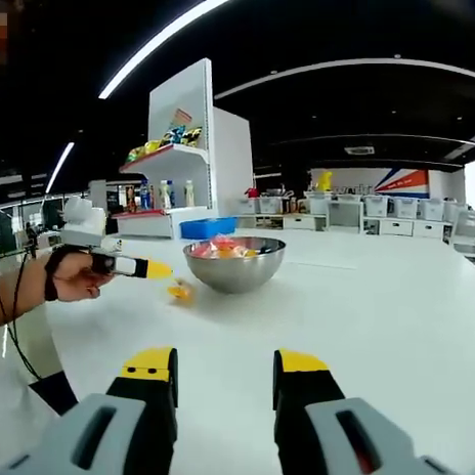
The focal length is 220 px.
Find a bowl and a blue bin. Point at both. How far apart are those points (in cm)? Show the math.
Bowl: pixel (236, 275), depth ≈ 34.6 cm
Blue bin: pixel (205, 229), depth ≈ 107.5 cm
Offset across the image ≈ 18.9 cm
Depth offset = 107.5 - 34.6 = 72.9 cm
Distance = √(offset across the image² + depth offset²) = √(18.9² + 72.9²) = 75.3 cm
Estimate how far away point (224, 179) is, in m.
3.23
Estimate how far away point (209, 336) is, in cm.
27.7
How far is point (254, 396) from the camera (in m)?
0.17
